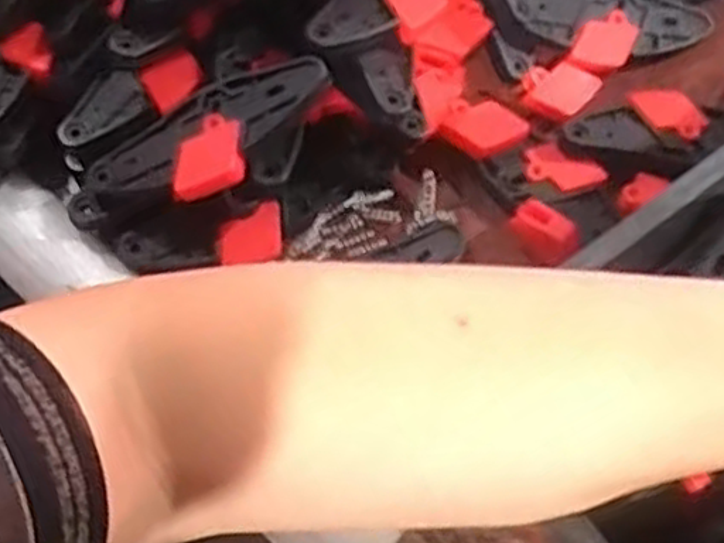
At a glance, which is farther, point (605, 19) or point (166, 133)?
point (605, 19)

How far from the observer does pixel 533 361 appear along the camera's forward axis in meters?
0.25

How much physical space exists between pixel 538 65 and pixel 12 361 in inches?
14.25

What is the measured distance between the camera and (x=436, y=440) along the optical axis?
0.25 m

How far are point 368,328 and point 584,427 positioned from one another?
6.3 cm

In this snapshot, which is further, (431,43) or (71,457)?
(431,43)

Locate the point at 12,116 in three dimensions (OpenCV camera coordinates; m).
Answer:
(-0.178, -0.079, 0.467)

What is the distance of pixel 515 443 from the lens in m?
0.25

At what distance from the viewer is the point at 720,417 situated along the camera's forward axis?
24.2 centimetres

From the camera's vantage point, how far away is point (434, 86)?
50.5 centimetres

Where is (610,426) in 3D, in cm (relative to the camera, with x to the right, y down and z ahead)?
(6.5, 4.1, 24.6)

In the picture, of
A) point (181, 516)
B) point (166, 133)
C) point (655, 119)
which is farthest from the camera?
point (655, 119)

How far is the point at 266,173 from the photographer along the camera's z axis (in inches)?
17.50

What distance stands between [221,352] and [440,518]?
0.257ft

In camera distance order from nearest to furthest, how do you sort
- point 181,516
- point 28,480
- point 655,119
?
1. point 28,480
2. point 181,516
3. point 655,119

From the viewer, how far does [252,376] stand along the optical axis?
0.824ft

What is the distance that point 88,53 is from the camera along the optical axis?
0.47 meters

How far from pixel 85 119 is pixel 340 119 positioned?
13.1 centimetres

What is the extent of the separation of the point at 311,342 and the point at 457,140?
0.853 feet

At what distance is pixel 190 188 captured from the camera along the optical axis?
1.430ft

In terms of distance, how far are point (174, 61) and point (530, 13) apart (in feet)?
0.64

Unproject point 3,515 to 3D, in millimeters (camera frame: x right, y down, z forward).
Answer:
(-90, 61, 231)
